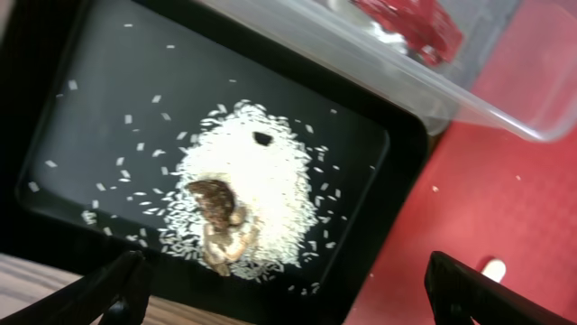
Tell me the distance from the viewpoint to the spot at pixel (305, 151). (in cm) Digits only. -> 23.5
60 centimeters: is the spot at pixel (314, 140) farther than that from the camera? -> No
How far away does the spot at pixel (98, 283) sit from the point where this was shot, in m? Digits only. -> 0.071
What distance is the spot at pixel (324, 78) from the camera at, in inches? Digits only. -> 8.2
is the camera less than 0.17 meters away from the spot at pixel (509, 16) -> No
